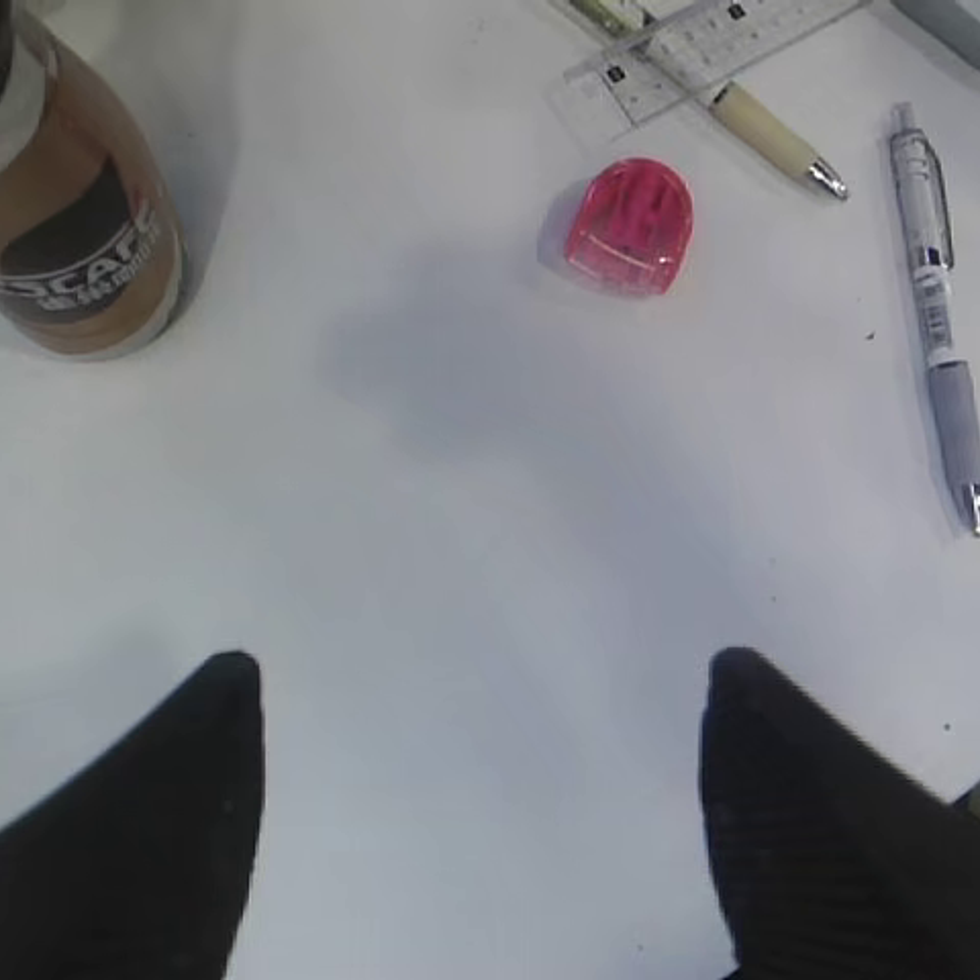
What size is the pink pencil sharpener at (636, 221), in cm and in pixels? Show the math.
True size: about 4.3 cm
Edges: (609, 290), (660, 163)
Size in the image = sqrt((660 - 609)^2 + (290 - 163)^2) = 137 px
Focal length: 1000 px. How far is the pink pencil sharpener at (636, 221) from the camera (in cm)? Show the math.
Depth = focal length * true size / size in the image = 1000 * 4.3 / 137 = 31.4 cm
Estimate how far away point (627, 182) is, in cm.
32.2
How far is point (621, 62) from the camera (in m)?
0.347
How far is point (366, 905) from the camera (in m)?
0.285
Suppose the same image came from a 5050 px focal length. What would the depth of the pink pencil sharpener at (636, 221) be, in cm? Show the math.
Depth = focal length * true size / size in the image = 5050 * 4.3 / 137 = 158.5 cm
